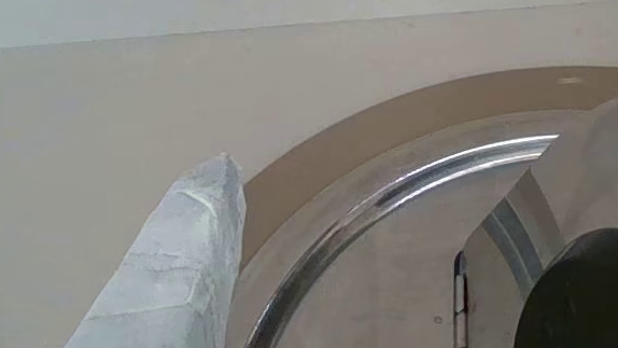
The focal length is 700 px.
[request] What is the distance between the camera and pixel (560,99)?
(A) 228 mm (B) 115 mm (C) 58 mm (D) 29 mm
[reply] (A)
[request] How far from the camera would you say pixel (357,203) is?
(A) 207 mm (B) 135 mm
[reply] (A)
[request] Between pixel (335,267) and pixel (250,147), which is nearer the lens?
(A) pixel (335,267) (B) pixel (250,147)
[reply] (A)
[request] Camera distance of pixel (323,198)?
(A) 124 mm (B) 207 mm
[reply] (B)
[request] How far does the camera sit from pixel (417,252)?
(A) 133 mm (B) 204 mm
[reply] (B)
